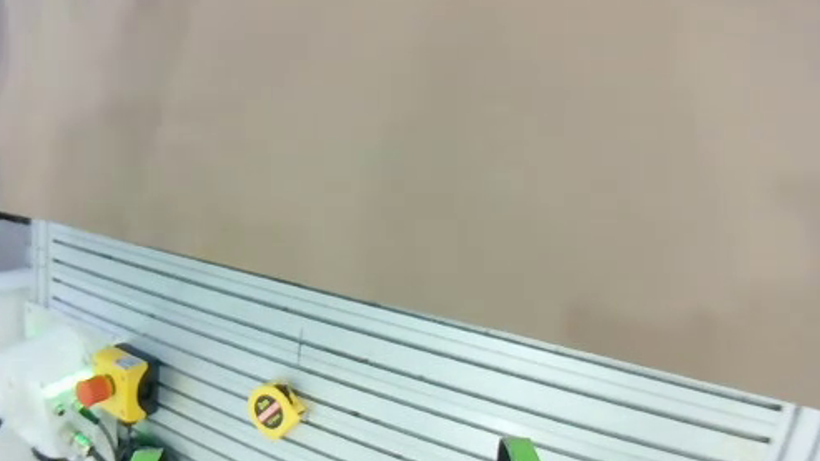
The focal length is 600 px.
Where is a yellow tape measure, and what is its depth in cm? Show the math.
Location: (275, 405)
Opposite edges: (257, 388), (290, 427)
Apparent size = √((290 - 257)² + (427 - 388)²) = 51 px
Actual size ≈ 5.6 cm
Depth = focal length × actual size / apparent size = 600 × 5.6 / 51 = 65.9 cm
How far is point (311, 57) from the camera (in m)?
0.425
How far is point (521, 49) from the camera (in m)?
0.346
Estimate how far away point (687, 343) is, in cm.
31.9
